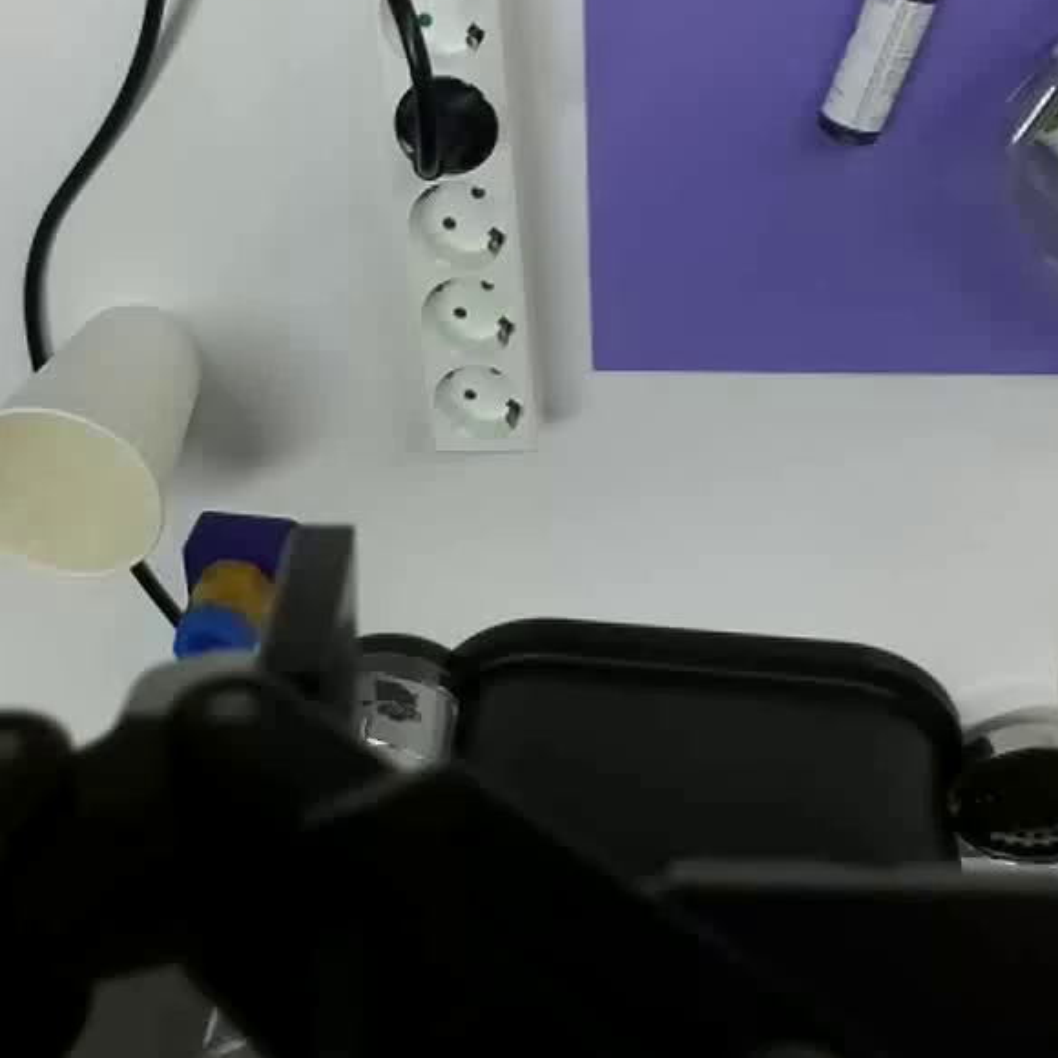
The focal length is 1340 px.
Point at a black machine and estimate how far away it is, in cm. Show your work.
Location: (703, 736)
Opposite edges: (454, 738), (959, 769)
Apparent span = √((959 − 454)² + (769 − 738)²) = 506 px
Real span ≈ 26.0 cm
Depth = focal length × real span / apparent span = 1340 × 26.0 / 506 = 68.9 cm
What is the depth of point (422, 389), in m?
0.63
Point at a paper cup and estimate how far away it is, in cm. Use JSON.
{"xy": [82, 444], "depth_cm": 54.2}
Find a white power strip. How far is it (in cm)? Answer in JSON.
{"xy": [466, 259], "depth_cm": 54.8}
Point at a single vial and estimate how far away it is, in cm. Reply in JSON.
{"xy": [881, 42], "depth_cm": 48.5}
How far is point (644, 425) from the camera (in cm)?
62.3
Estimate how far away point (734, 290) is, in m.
0.58
